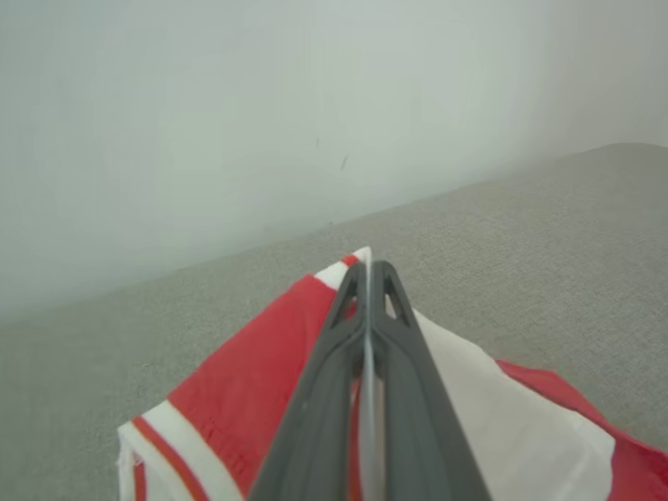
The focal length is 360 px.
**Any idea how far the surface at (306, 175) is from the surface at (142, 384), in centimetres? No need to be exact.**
32 centimetres

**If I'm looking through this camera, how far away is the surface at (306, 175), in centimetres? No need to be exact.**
48 centimetres

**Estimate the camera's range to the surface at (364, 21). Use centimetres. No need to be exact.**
41 centimetres

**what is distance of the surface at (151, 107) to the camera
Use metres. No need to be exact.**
0.38 metres

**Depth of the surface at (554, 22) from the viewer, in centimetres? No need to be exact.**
49 centimetres

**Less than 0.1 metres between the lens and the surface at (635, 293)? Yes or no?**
No

